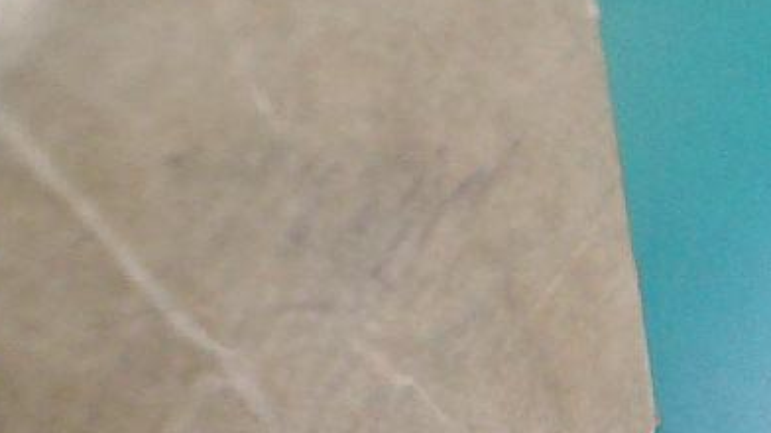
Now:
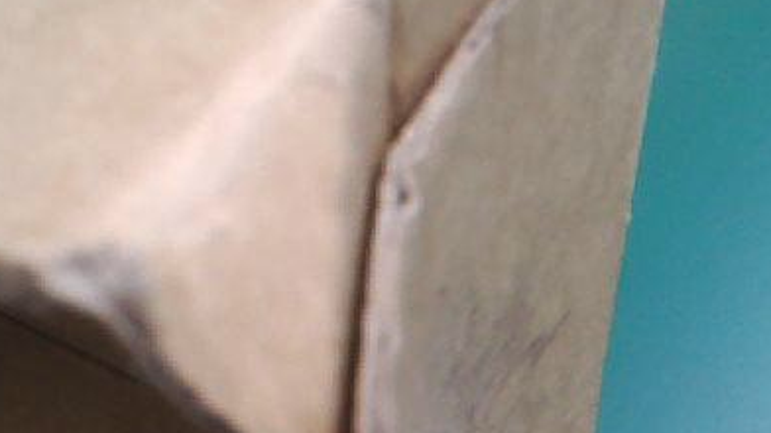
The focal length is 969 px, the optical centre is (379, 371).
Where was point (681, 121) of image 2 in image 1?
out of view
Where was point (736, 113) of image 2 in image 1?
out of view
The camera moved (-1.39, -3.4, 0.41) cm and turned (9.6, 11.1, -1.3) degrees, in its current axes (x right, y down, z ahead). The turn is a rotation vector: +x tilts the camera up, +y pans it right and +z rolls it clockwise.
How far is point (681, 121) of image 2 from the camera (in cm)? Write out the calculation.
In image 1: out of view, so can't triangulate
Estimated depth ≈ 32.2 cm
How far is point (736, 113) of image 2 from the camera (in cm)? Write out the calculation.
In image 1: out of view, so can't triangulate
Estimated depth ≈ 32.0 cm
